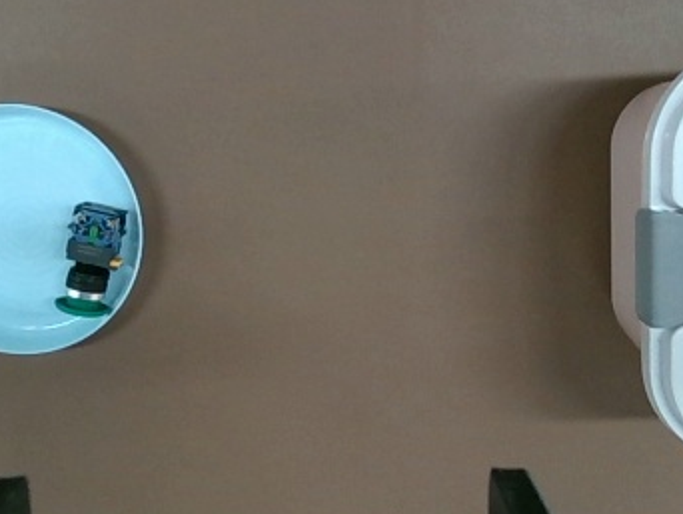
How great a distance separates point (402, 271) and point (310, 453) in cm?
16.0

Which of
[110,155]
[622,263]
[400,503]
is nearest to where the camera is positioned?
[622,263]

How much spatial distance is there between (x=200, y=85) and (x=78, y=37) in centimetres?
9.5

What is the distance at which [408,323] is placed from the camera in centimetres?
59.1

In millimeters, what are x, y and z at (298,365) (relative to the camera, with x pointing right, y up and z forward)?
(-33, -81, 598)

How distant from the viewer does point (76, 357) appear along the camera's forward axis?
596 mm

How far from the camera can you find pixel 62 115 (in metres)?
0.552

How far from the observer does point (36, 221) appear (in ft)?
1.867

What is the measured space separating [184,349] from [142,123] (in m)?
0.174

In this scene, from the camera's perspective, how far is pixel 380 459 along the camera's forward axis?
61.5cm

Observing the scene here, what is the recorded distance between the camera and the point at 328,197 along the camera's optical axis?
0.569m

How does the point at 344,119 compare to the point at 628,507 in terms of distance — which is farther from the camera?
the point at 628,507

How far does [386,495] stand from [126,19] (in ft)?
1.348

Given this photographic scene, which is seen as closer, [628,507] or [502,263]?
[502,263]

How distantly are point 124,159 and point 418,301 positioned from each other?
0.795 feet

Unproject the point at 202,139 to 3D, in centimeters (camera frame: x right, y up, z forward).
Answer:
(-10.2, 8.7, 55.9)

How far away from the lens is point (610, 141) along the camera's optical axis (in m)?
0.562

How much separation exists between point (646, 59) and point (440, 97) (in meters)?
0.149

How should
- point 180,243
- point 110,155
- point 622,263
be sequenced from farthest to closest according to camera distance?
point 180,243 > point 110,155 > point 622,263

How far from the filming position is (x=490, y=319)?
1.939 ft

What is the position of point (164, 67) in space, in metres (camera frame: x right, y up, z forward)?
(-0.128, 0.138, 0.547)

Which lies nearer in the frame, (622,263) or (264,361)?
(622,263)

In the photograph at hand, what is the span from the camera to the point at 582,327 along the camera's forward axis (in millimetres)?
593
